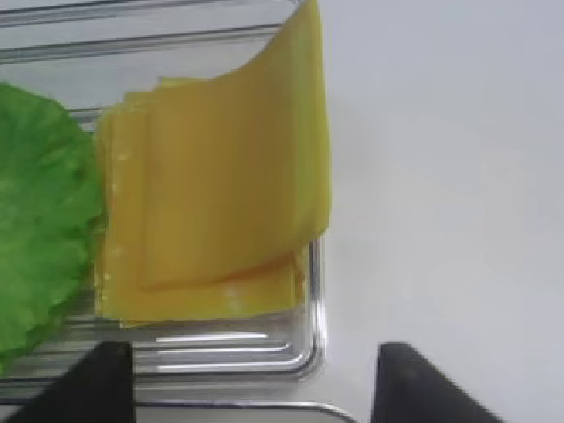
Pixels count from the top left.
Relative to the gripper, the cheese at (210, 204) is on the left.
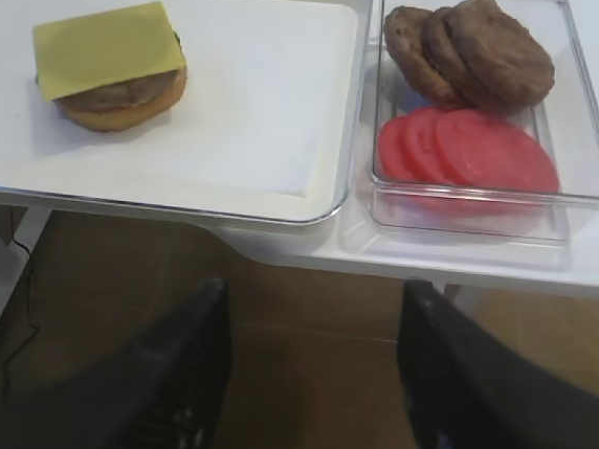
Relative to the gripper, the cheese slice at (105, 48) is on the left.
